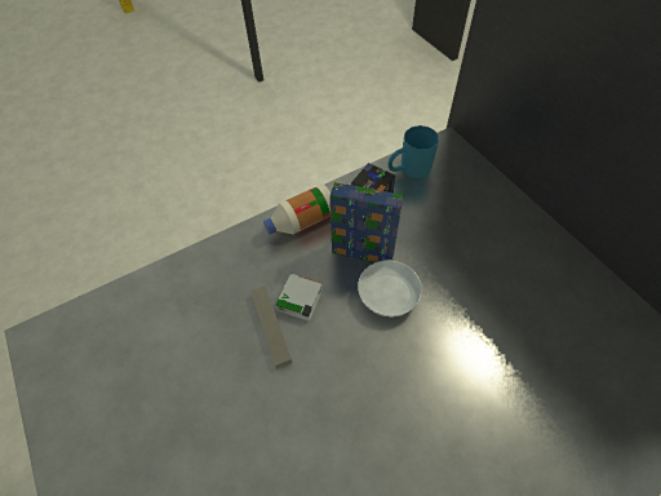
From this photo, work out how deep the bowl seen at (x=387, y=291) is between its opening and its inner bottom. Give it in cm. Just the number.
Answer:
2.3
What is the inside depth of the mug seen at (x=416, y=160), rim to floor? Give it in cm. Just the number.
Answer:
8.1
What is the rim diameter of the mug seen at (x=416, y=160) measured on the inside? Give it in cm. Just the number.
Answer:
6.9
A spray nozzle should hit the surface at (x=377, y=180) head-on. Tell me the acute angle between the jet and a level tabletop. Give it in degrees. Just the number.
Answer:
90
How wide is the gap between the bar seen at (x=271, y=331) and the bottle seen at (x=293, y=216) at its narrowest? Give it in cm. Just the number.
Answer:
10.6
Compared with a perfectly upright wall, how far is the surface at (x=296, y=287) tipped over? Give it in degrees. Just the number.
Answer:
90
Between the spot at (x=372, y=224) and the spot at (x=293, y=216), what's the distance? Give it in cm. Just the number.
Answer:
16.6
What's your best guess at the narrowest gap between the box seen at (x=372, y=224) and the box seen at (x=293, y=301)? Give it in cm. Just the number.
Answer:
7.9
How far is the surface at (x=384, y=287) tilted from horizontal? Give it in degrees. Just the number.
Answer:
0
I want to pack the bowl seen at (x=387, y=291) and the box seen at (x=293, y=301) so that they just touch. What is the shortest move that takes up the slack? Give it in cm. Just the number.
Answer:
6.4
